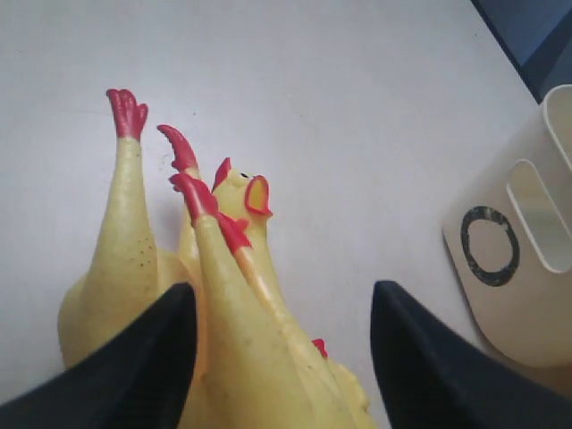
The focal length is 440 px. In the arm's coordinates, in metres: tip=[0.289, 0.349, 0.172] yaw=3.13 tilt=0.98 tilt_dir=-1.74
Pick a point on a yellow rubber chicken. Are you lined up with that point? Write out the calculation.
Yellow rubber chicken: pixel (263, 375)
Going straight down, the gripper lands at: (246, 360)
Gap right in the image ≈ 0.006 m
Gap up in the image ≈ -0.005 m
Image right, in the arm's axes = (cos(yaw), sin(yaw)) = (cos(3.13), sin(3.13)) = (-1.000, 0.012)
Image up, in the arm's axes = (-sin(yaw), cos(yaw)) = (-0.012, -1.000)
Move = gap right × image right + gap up × image up = 0.006 × (-1.000, 0.012) + (-0.005) × (-0.012, -1.000) = (-0.006, 0.005) m
Target = tip + move = (0.289, 0.349) + (-0.006, 0.005) = (0.283, 0.354) m
Length of the move = √((-0.006)² + 0.005²) = 0.008 m
Lined up (within 0.02 m)? 0.008 < 0.02, so yes
